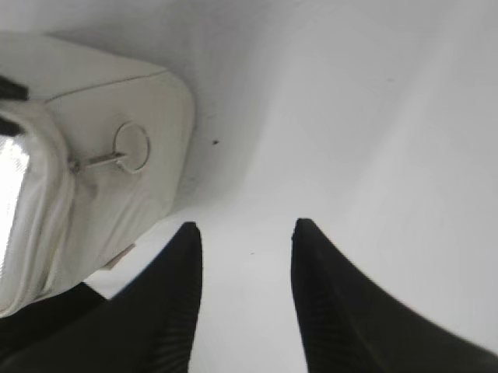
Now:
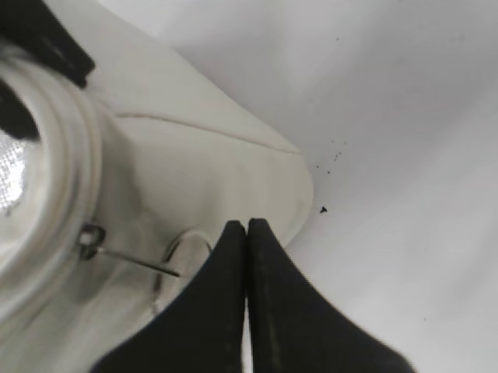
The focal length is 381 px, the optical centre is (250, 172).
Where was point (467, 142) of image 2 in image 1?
[306, 94]
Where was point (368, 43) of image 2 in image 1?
[235, 24]
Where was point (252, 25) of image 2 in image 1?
[147, 11]
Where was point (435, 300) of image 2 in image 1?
[301, 193]
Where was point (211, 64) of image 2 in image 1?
[124, 47]
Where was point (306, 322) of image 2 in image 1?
on the gripper
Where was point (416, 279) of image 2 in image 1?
[290, 183]
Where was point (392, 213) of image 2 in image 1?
[271, 146]
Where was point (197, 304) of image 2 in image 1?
on the gripper
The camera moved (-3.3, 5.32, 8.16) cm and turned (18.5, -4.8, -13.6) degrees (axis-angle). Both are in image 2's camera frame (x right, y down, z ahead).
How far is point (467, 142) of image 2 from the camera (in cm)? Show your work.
Same point in image 1: (306, 94)
Lens distortion: small
With the camera's turn undone = (306, 94) rotated by (-18.5, 4.8, 13.6) degrees = (341, 236)
Parallax in x = 341 - 467 = -126 px
Pixels from centre = 341 - 250 = 91 px
Depth = (focal length * move right - pixels from centre * move ahead) / parallax = (381 * (-3.3) - 91 * 8.16) / (-126) = (-1257.3 - 742.56) / (-126) = -1999.86 / (-126) = 15.9 cm
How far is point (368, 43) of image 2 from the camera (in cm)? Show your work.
Same point in image 1: (235, 24)
Lens distortion: small
With the camera's turn undone = (235, 24) rotated by (-18.5, 4.8, 13.6) degrees = (286, 157)
Parallax in y = 157 - 43 = 114 px
Pixels from centre = 157 - 172 = -15 px
Depth = (focal length * move down - pixels from centre * move ahead) / parallax = (381 * 5.32 - (-15) * 8.16) / 114 = (2026.92 - (-122.4)) / 114 = 2149.32 / 114 = 18.9 cm
